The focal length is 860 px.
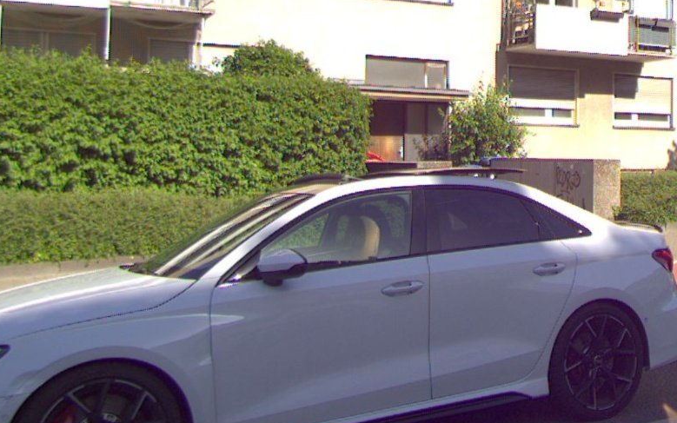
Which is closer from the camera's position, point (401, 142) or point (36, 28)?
point (36, 28)

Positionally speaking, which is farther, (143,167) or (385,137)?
(385,137)

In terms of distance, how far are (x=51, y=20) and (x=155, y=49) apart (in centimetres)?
193

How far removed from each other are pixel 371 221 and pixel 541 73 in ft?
60.7

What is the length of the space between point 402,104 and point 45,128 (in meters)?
8.99

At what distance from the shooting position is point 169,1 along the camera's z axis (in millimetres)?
16779

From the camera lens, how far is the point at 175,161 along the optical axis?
46.2ft

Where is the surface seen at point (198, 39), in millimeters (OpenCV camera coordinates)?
(-2653, -3250, 17382)

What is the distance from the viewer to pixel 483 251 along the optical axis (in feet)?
15.1

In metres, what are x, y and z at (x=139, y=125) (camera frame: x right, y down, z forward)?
(-2.95, -1.30, 13.93)

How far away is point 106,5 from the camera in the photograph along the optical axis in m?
17.0

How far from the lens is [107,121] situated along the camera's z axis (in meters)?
13.8

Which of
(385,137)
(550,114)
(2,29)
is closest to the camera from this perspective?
(2,29)

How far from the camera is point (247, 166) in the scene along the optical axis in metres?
14.7

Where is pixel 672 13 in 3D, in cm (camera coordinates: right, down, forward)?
(900, -511, 2173)

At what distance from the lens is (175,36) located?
724 inches

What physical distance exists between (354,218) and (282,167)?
33.0 ft

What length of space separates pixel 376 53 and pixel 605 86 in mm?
7013

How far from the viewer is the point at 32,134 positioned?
1339 cm

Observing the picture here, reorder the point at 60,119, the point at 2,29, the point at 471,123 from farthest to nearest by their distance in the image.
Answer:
the point at 471,123 → the point at 2,29 → the point at 60,119

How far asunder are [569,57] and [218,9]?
9.46 m

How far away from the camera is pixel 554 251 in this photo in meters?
4.83

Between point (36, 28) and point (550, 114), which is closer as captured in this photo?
point (36, 28)
